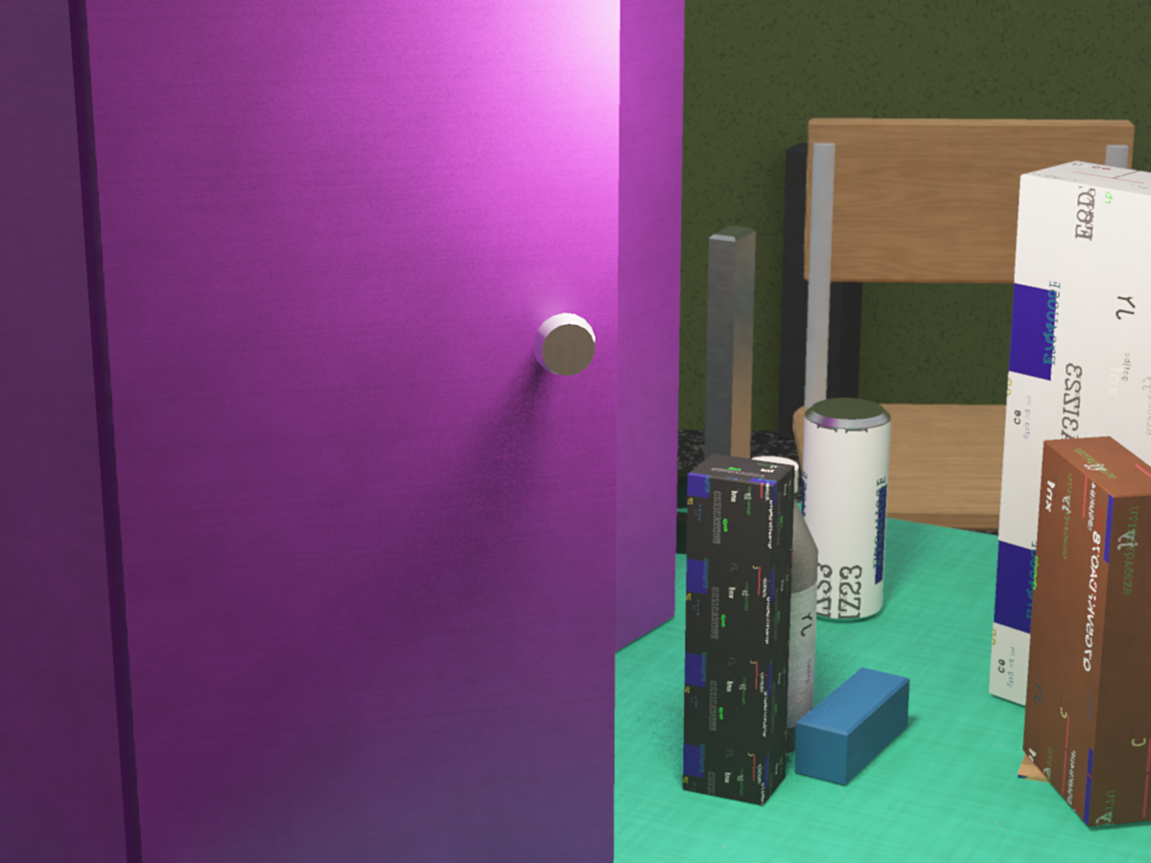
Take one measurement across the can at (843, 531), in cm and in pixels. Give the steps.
True size ≈ 14.0 cm
Edge pixels: (840, 622), (848, 398)
Size in the image = √((848 - 840)² + (622 - 398)²) = 224 px
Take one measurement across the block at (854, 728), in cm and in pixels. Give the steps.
True size ≈ 4.2 cm
Edge pixels: (826, 697), (878, 753)
Size in the image = √((878 - 826)² + (753 - 697)²) = 76 px
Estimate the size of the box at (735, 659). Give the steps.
True size ≈ 18.3 cm
Edge pixels: (731, 799), (742, 458)
Size in the image = √((742 - 731)² + (799 - 458)²) = 341 px
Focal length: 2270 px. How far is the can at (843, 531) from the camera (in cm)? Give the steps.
Depth = focal length × true size / size in the image = 2270 × 14.0 / 224 = 141.9 cm
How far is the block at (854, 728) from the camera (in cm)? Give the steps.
Depth = focal length × true size / size in the image = 2270 × 4.2 / 76 = 125.4 cm
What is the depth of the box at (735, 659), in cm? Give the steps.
Depth = focal length × true size / size in the image = 2270 × 18.3 / 341 = 121.8 cm
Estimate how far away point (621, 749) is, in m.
1.253
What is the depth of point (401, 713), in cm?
106.0
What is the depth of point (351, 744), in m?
1.059
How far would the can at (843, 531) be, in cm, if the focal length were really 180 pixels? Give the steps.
Depth = focal length × true size / size in the image = 180 × 14.0 / 224 = 11.2 cm
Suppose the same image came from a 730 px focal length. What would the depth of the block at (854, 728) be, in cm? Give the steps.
Depth = focal length × true size / size in the image = 730 × 4.2 / 76 = 40.3 cm
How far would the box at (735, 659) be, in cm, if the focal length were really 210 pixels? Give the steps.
Depth = focal length × true size / size in the image = 210 × 18.3 / 341 = 11.3 cm
